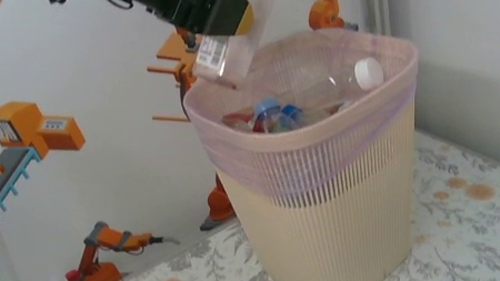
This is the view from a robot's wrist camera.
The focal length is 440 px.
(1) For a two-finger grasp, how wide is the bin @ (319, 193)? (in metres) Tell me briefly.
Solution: For the bin @ (319, 193), the width is 0.238 metres.
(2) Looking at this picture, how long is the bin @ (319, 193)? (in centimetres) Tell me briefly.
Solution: Taking its longest dimension, the bin @ (319, 193) measures about 35.7 centimetres.
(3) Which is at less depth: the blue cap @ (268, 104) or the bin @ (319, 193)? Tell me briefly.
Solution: Depth-wise, of the blue cap @ (268, 104) and the bin @ (319, 193), the nearer is the bin.
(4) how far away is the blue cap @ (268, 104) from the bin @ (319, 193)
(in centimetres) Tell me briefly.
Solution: The estimated distance from the blue cap @ (268, 104) to the bin @ (319, 193) is 13.8 centimetres.
